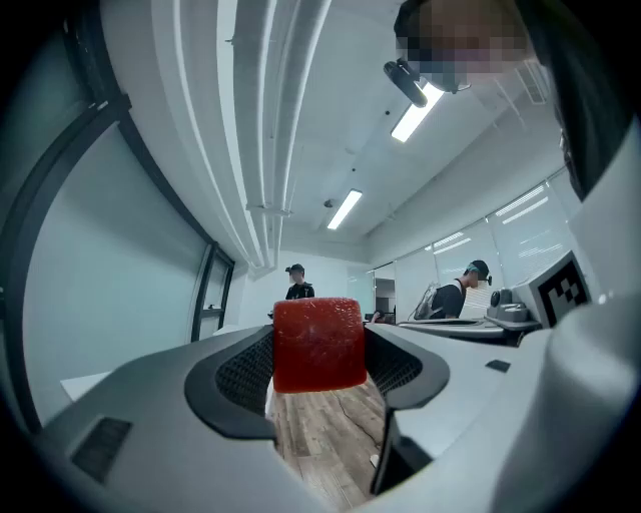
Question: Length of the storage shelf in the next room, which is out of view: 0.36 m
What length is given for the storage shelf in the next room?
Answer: The storage shelf's length is given as 0.36 m.

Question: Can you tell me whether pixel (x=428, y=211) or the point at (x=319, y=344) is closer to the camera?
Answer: point at (x=319, y=344)

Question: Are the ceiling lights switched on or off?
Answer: The ceiling lights are switched on.

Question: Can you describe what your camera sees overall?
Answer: A red block-like object is between my two dark, textured jaws, in a bright white room with pipes along the ceiling. Two people wearing dark caps are in the background, and another person, whose face is blurred, leans in close at the upper right.

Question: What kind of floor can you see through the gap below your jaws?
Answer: The floor has a wood-look plank finish.

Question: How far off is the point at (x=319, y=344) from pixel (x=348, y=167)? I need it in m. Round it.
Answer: 2.7

